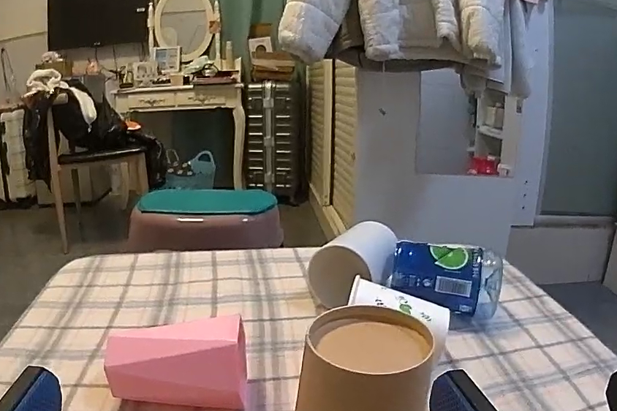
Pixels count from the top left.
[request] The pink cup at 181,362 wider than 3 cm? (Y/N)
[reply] Y
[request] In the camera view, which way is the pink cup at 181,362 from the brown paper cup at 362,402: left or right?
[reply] Left
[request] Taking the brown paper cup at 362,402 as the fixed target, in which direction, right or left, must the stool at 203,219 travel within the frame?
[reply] Right
